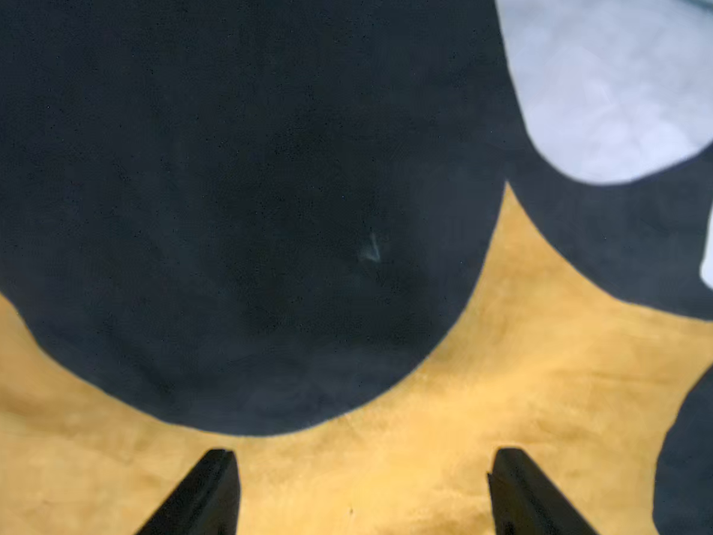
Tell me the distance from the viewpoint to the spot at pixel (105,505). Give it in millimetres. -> About 131mm from the camera.
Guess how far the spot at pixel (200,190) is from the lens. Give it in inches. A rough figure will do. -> 4in, roughly.
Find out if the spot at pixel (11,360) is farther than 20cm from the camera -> Nope
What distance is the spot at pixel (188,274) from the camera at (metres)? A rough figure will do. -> 0.12m, roughly.
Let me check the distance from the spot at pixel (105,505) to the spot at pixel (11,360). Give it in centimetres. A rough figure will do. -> About 5cm, straight-line.
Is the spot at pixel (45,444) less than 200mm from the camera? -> Yep
